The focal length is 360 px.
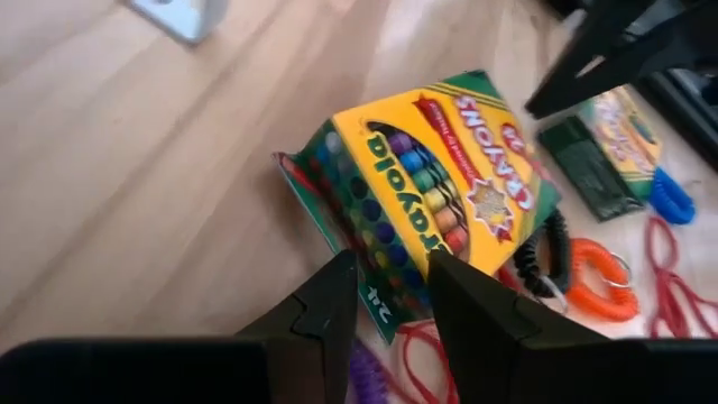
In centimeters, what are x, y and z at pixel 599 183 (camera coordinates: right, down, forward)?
(14.5, -1.3, 22.1)

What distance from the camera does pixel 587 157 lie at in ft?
0.71

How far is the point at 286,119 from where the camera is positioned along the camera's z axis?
0.14 meters

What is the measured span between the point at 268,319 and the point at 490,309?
41 mm

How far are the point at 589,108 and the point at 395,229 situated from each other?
0.609 ft

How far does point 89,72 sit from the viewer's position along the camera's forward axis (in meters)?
0.11

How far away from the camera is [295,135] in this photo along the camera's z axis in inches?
5.35

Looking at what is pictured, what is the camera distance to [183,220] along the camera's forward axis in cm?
10.5

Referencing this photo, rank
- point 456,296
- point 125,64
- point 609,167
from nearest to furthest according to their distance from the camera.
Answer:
point 456,296, point 125,64, point 609,167

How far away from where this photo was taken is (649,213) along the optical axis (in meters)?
0.28

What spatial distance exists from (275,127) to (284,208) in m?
0.03

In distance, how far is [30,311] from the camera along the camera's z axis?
0.08 metres

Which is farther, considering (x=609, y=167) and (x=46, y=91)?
(x=609, y=167)

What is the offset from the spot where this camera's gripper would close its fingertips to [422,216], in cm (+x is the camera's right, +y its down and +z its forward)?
(0.8, -1.6, 0.3)

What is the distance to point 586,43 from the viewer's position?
0.479 ft

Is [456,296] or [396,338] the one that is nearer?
[456,296]

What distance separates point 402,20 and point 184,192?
15.4 centimetres

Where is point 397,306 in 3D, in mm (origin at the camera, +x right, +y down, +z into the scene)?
(11, 32, 114)

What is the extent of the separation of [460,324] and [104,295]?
8.6cm

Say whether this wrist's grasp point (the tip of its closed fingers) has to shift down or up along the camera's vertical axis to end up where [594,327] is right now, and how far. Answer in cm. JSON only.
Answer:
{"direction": "down", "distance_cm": 4.5}

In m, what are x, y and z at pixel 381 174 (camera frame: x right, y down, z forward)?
(0.006, -0.009, 0.111)

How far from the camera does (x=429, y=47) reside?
20.4 cm

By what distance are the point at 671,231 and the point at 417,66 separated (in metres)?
0.25

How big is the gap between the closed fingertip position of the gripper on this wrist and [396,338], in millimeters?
32

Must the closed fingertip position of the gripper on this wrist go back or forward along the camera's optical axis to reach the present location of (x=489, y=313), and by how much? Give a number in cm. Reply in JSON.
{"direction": "back", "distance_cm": 4.3}

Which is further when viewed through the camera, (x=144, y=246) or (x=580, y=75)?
(x=580, y=75)

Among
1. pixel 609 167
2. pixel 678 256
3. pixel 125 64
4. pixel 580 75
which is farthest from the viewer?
pixel 678 256
